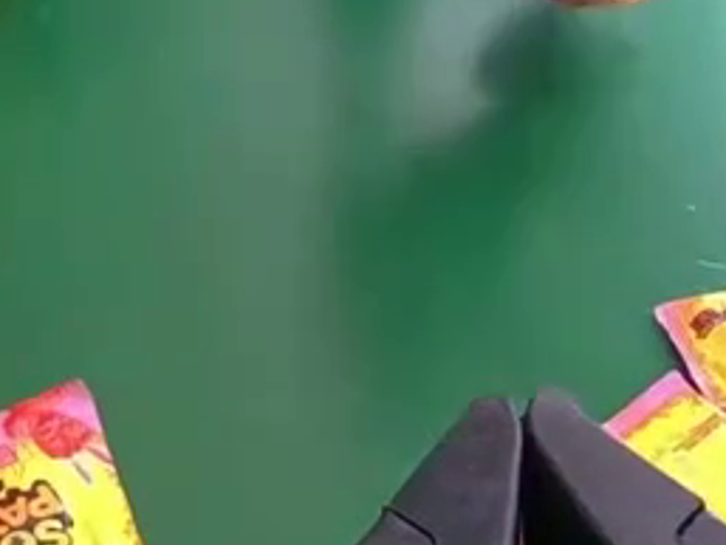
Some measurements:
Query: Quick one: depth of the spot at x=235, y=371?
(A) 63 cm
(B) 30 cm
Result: B
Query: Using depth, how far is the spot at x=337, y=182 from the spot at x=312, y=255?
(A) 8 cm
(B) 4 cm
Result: B
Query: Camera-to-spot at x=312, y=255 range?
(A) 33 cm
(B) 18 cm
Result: A
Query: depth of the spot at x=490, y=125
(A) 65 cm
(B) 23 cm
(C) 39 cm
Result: C
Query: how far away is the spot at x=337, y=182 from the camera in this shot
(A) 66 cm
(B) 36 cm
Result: B
